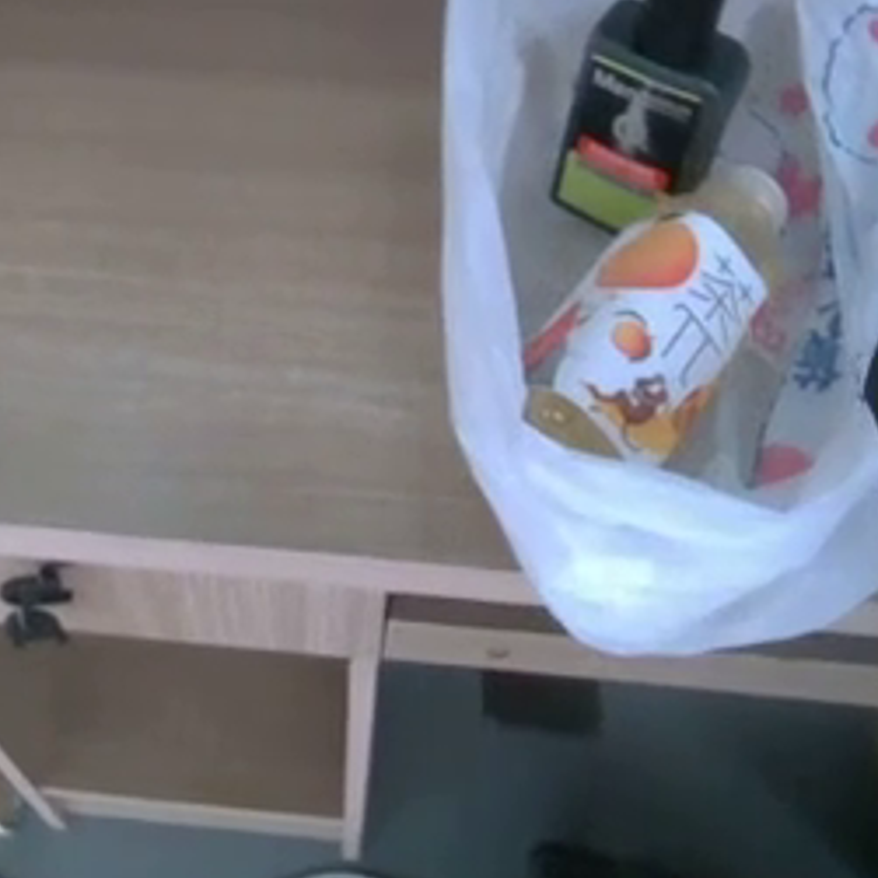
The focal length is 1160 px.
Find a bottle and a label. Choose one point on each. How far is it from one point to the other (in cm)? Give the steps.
Bottle: pixel (669, 68), depth ≈ 44.5 cm
Label: pixel (631, 131), depth ≈ 47.2 cm
Gap across the image ≈ 1.9 cm
Depth gap = 47.2 - 44.5 = 2.7 cm
Straight-line distance = √(gap across the image² + depth gap²) = √(1.9² + 2.7²) = 3.3 cm
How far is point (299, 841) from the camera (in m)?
1.025
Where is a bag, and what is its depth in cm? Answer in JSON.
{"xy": [676, 561], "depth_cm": 36.5}
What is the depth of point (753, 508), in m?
0.348
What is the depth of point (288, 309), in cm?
50.0
